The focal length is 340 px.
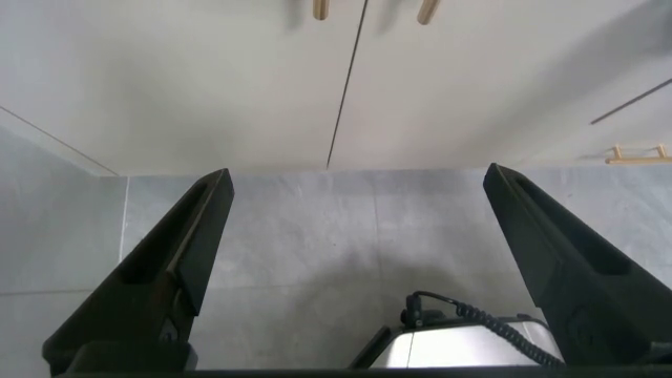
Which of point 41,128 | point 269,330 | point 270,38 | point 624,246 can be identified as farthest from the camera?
point 624,246

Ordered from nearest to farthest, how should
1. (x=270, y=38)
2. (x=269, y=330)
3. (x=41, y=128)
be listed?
(x=270, y=38), (x=41, y=128), (x=269, y=330)

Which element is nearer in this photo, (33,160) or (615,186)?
(33,160)

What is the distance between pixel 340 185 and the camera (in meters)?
0.786

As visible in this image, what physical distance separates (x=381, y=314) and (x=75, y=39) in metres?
0.662

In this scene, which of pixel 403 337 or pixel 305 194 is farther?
pixel 305 194

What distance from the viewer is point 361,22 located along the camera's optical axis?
302 millimetres

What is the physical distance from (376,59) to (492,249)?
602mm

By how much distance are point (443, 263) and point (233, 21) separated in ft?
2.144

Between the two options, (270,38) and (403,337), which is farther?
(403,337)

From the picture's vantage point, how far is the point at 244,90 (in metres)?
0.391

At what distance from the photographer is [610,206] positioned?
2.873ft

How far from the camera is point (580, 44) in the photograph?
359mm

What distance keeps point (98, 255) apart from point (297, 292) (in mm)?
376

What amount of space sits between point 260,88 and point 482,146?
43.0 cm

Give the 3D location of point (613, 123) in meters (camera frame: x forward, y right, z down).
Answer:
(0.569, 0.466, -0.117)

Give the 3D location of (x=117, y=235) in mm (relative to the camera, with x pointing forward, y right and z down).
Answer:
(673, -429, 83)

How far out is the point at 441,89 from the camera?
0.424 m

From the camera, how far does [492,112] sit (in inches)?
19.61

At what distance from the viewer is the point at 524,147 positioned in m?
0.648

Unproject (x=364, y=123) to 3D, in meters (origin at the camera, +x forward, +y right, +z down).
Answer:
(0.498, 0.043, -0.101)

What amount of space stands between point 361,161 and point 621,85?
394 mm

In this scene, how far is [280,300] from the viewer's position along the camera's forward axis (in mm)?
710
